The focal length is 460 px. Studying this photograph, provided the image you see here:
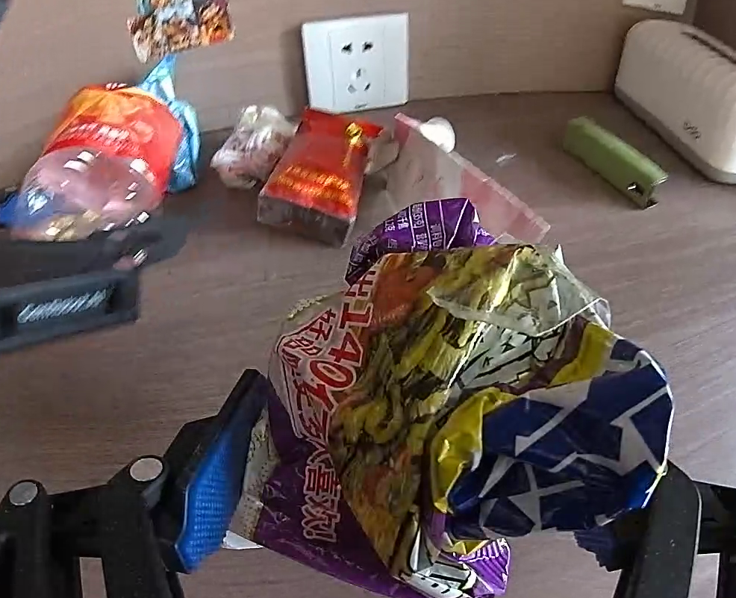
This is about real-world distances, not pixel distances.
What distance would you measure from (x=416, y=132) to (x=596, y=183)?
0.140 meters

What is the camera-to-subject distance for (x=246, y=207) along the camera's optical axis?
0.971 feet

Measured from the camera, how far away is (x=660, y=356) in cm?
20.1

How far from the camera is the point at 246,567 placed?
0.508 ft

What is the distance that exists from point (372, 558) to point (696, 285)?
0.819 ft

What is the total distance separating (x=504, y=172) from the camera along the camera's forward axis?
12.03 inches

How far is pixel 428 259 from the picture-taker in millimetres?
91

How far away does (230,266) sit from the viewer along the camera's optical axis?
0.260 metres

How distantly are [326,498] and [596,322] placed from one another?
65 millimetres

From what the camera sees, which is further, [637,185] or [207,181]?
[207,181]

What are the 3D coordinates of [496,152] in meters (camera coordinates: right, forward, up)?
(0.096, 0.321, 0.109)

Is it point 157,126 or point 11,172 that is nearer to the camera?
point 157,126

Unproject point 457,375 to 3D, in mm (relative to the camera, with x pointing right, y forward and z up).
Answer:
(15, 76, -13)

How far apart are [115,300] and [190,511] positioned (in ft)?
0.267

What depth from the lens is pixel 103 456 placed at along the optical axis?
0.185 meters

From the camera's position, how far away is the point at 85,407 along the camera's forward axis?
0.201 meters

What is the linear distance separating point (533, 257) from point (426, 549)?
60 millimetres

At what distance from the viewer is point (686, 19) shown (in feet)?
1.057

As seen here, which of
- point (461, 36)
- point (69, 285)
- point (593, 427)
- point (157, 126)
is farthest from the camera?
point (461, 36)

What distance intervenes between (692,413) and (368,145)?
247mm

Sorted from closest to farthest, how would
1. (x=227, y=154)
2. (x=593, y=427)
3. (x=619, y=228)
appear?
1. (x=593, y=427)
2. (x=619, y=228)
3. (x=227, y=154)

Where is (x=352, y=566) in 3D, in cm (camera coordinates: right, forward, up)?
(-0.4, 8.8, -5.8)

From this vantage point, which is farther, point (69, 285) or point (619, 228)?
point (619, 228)
